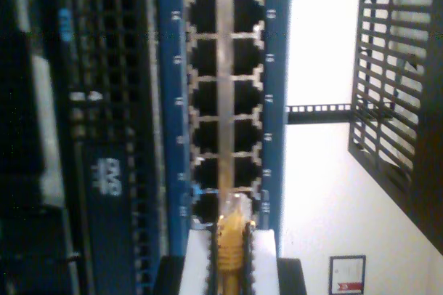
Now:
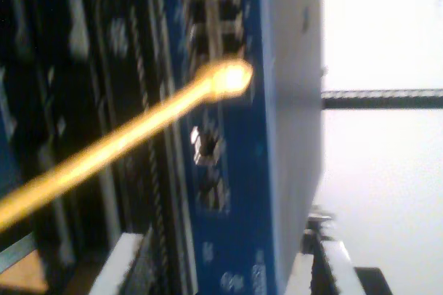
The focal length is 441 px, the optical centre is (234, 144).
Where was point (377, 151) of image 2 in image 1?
hidden
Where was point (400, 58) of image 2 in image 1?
hidden
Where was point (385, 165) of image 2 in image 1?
hidden
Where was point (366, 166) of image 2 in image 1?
hidden
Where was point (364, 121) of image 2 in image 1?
hidden
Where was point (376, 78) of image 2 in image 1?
hidden
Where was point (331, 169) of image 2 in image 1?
hidden
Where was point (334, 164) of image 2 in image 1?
hidden
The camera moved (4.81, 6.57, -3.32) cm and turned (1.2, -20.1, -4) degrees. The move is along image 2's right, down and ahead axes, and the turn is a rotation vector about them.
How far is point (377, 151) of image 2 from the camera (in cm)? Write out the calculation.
In image 1: hidden, so can't triangulate
Depth by eye ≈ 93.5 cm
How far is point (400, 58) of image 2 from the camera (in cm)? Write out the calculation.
In image 1: hidden, so can't triangulate
Depth by eye ≈ 87.7 cm
